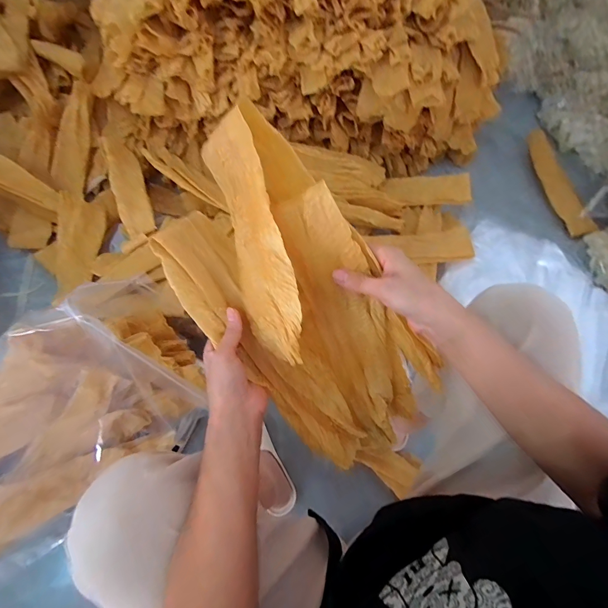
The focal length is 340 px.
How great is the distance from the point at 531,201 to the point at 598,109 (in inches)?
14.05

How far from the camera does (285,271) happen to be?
1.054 feet

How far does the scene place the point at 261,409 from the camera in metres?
0.349

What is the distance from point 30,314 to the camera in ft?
1.438

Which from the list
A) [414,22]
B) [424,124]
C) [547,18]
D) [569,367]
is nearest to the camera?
[569,367]

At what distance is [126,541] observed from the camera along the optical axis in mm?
295

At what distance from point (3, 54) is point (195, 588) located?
47.62 inches

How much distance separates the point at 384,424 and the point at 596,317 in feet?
2.367

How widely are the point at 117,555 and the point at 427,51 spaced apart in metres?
1.057

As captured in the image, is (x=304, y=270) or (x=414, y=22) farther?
(x=414, y=22)

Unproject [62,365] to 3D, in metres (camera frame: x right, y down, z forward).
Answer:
(-0.345, 0.088, 0.484)

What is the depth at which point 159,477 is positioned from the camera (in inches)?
12.43

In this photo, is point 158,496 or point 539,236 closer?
point 158,496

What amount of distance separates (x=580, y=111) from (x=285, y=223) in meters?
1.289

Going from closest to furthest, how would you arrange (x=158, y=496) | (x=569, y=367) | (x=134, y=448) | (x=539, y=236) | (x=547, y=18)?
(x=158, y=496) < (x=569, y=367) < (x=134, y=448) < (x=539, y=236) < (x=547, y=18)

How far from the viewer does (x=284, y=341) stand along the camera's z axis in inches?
13.56

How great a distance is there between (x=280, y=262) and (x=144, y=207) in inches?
25.87

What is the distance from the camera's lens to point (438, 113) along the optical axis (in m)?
0.847

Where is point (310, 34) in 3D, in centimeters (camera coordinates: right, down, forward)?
(1.3, -56.5, 71.0)

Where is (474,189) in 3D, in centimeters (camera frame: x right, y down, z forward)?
(54.6, -36.6, 108.2)

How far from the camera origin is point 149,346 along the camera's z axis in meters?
0.563

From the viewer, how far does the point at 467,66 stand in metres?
0.848

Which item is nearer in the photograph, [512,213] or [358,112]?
[358,112]
